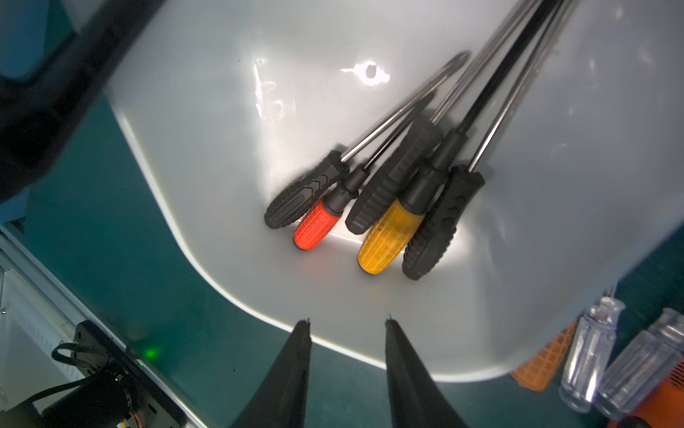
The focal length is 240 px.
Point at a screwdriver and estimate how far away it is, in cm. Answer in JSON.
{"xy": [300, 195], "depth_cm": 14.8}
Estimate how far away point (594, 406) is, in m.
0.163
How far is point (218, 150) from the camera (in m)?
0.135
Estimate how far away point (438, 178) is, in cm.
12.4
